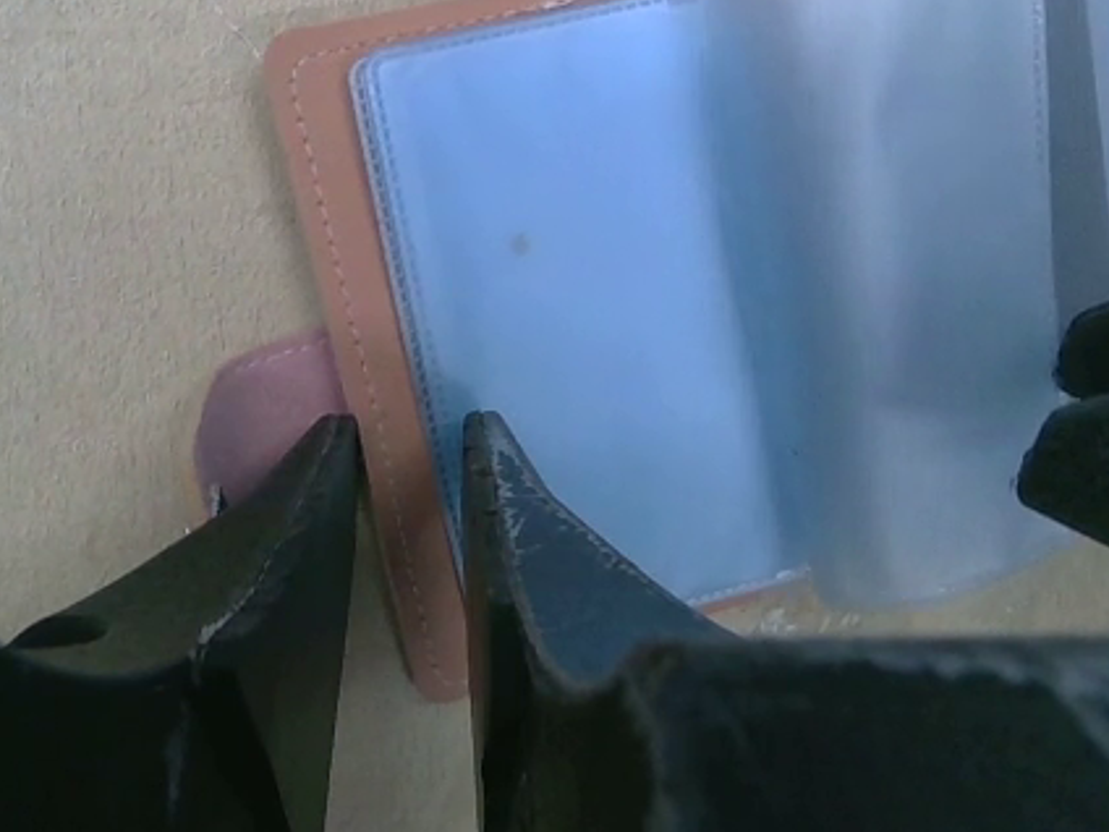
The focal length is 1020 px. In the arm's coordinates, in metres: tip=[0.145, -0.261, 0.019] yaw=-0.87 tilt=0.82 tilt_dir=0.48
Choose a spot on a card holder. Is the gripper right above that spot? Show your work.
Card holder: pixel (317, 202)
Spot straight below the gripper: (407, 435)
Error right in the picture ≈ -0.013 m
Error up in the picture ≈ 0.033 m
Picture right, in the arm's axes = (cos(yaw), sin(yaw)) = (cos(-0.87), sin(-0.87)) = (0.645, -0.764)
Picture up, in the arm's axes = (-sin(yaw), cos(yaw)) = (0.764, 0.645)
Move = error right × picture right + error up × picture up = -0.013 × (0.645, -0.764) + 0.033 × (0.764, 0.645) = (0.017, 0.031) m
Goal = tip + move = (0.145, -0.261) + (0.017, 0.031) = (0.162, -0.230) m
Length of the move = √(0.017² + 0.031²) = 0.035 m
Lined up (within 0.02 m)? 0.035 ≥ 0.02, so no
